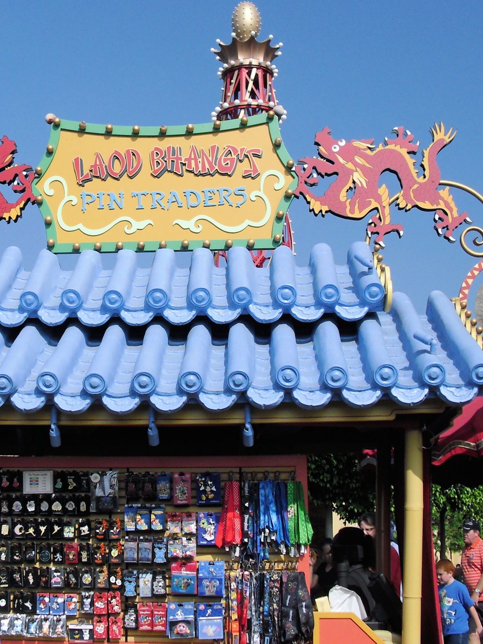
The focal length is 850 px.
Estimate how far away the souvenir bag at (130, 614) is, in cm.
796.5
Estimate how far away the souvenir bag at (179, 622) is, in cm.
786.3
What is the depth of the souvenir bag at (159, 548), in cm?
797.7
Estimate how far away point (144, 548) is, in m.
7.988
